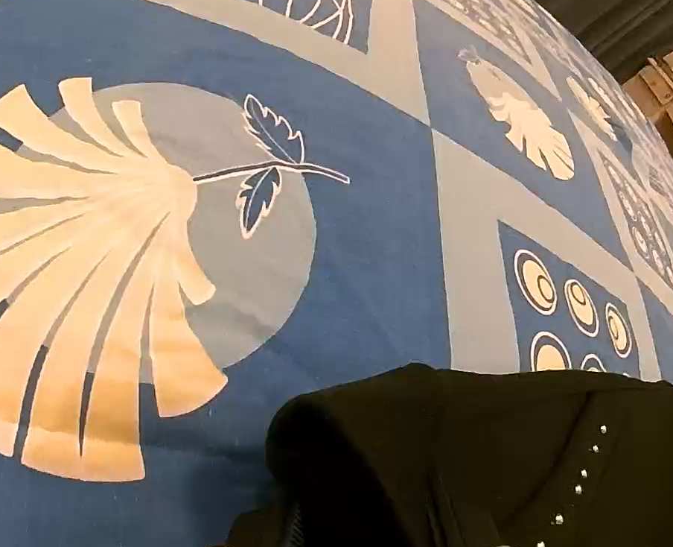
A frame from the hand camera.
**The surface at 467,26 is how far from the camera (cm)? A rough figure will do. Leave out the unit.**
42

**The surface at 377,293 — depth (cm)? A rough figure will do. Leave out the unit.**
16

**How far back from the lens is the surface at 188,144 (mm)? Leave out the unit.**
147

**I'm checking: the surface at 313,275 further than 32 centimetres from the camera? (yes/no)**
no

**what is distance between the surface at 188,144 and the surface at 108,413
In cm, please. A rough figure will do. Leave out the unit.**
9

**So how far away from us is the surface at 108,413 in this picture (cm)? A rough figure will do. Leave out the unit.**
9

